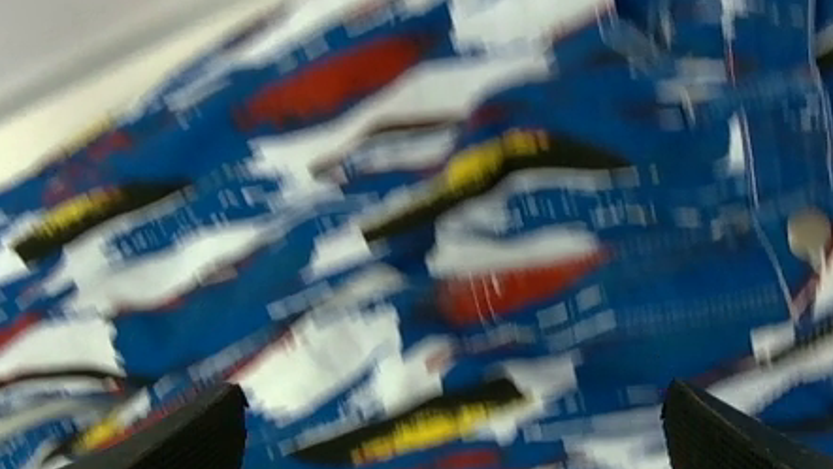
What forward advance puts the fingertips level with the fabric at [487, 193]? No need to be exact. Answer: The fabric at [487, 193]: 19 centimetres.
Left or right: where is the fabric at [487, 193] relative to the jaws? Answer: The fabric at [487, 193]? right.
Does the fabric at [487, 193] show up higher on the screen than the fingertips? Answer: Yes.
